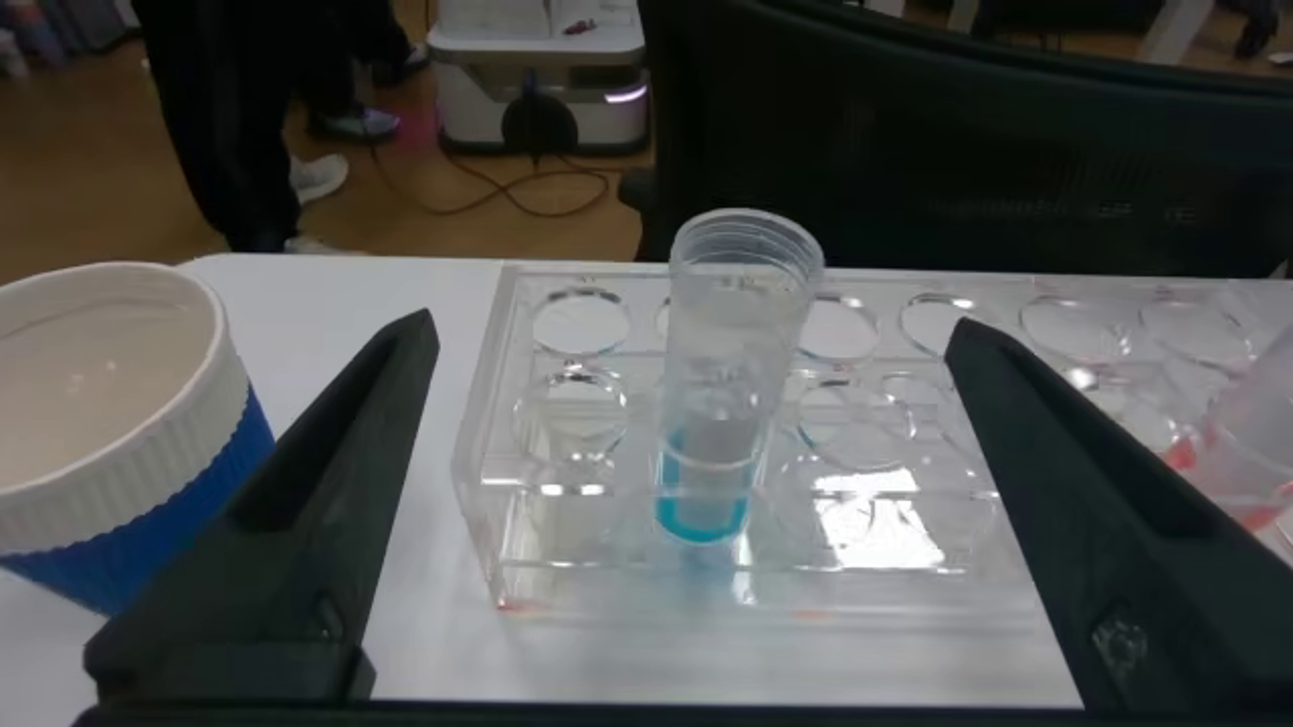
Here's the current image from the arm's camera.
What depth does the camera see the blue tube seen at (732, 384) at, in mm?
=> 139 millimeters
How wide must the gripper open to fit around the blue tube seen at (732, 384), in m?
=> 0.028 meters
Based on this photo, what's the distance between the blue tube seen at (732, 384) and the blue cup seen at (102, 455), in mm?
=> 128 millimeters
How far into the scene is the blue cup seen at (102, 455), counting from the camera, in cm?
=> 12.9 centimeters
